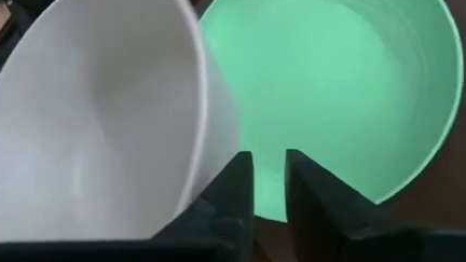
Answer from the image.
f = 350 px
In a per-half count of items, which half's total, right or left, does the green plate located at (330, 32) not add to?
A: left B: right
A
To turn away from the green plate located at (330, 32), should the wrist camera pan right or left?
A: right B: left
B
